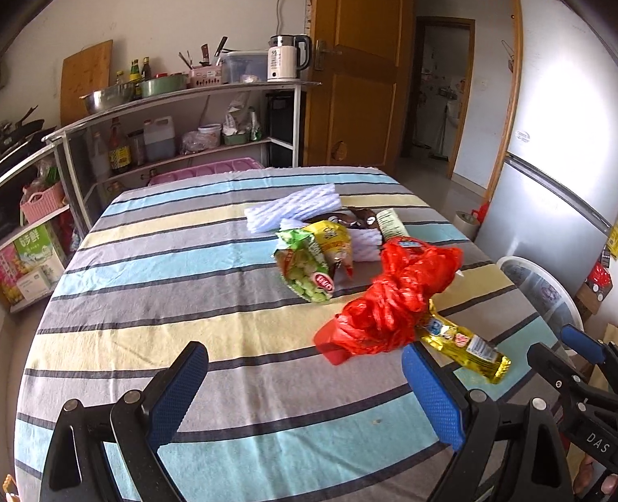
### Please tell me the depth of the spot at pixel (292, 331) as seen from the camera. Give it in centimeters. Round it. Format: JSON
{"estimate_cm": 19}

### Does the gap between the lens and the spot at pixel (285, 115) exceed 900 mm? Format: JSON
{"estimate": true}

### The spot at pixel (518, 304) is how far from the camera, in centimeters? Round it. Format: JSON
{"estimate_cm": 22}

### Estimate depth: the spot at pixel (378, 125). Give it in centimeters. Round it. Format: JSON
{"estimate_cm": 144}

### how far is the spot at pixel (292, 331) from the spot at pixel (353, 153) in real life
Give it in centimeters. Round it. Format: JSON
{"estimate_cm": 149}

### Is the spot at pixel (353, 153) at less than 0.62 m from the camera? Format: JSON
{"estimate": false}

